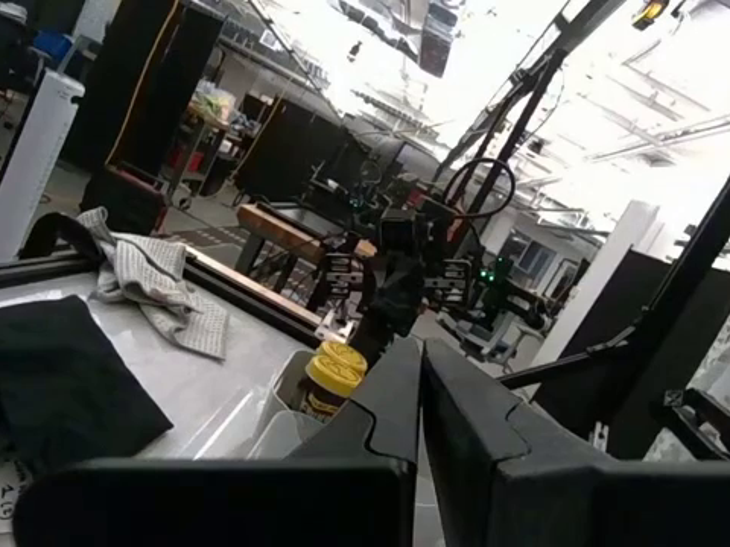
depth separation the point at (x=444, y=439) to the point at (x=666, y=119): 3.6 meters
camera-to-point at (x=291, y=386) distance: 0.4 meters
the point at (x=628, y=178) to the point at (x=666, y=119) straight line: 0.6 meters
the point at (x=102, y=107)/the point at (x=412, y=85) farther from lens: The point at (x=412, y=85)
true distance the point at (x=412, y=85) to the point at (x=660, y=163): 2.2 meters
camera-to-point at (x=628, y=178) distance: 4.1 meters
